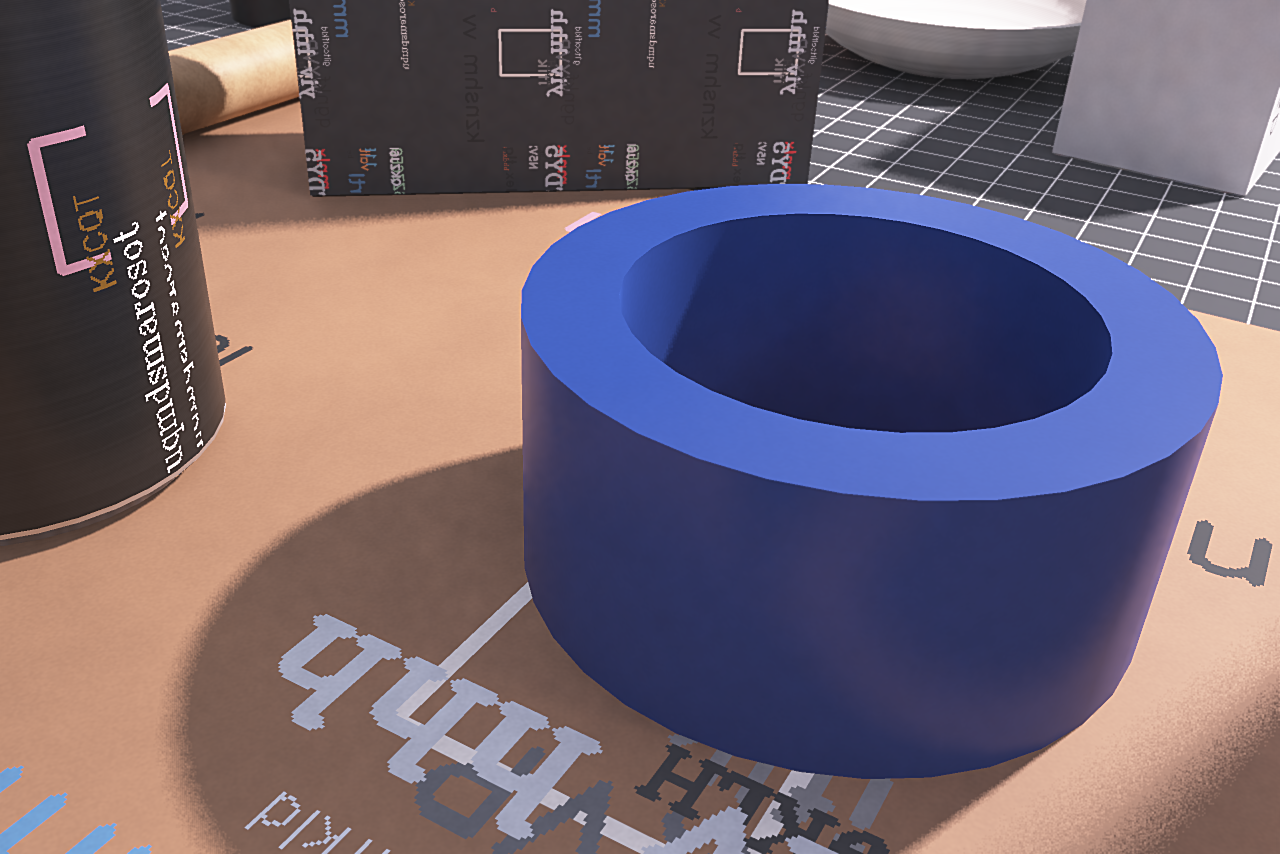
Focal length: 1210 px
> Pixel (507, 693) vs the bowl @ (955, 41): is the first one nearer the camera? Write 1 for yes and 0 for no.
1
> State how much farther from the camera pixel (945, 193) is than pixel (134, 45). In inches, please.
About 7.2 inches.
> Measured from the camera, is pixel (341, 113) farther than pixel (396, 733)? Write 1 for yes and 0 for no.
1
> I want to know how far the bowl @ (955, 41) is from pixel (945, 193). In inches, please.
About 4.0 inches.
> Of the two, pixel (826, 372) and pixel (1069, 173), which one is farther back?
Pixel (1069, 173).
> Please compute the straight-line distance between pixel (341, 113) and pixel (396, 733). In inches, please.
About 8.4 inches.
